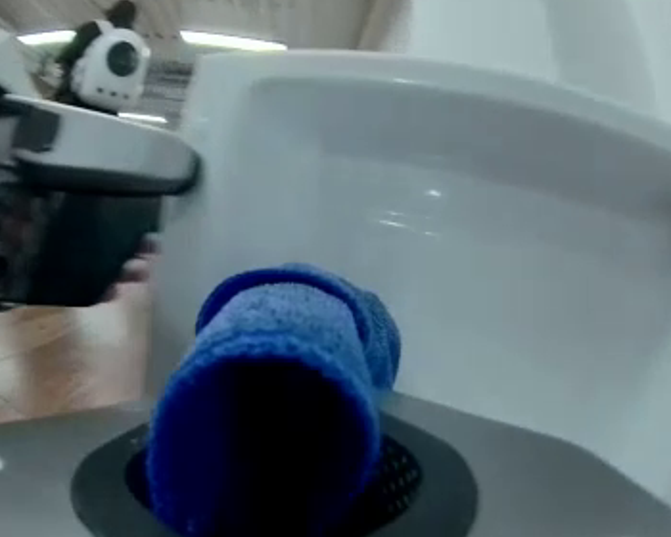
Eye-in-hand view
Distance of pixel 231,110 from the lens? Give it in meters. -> Seen from the camera, pixel 231,110 lies at a depth of 0.115m.
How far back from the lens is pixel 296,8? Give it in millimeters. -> The depth of pixel 296,8 is 2321mm.
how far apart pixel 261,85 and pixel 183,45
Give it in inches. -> Pixel 261,85 and pixel 183,45 are 173.8in apart.
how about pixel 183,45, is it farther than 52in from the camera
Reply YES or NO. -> YES
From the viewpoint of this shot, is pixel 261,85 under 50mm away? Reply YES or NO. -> NO
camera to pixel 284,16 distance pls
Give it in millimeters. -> The range from the camera to pixel 284,16 is 2439mm.
